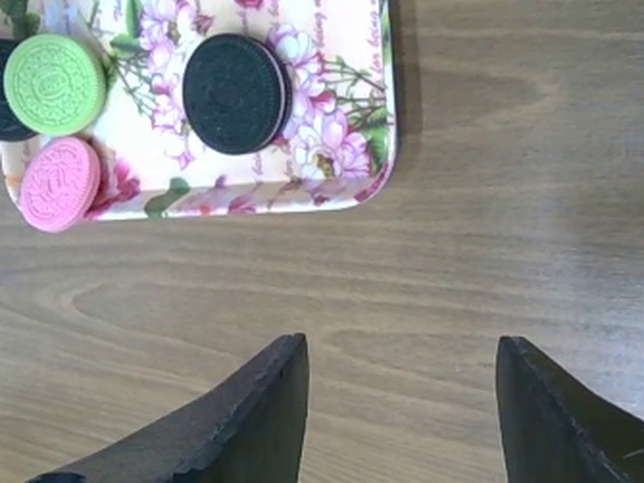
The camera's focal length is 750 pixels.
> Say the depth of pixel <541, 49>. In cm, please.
23.9 centimeters
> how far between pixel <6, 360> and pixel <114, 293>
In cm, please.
10.0 centimeters
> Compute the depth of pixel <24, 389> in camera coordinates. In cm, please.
42.3 centimeters
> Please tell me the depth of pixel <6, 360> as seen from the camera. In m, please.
0.428 meters
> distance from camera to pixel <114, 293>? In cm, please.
37.1 centimeters
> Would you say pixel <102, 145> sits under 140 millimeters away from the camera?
nope
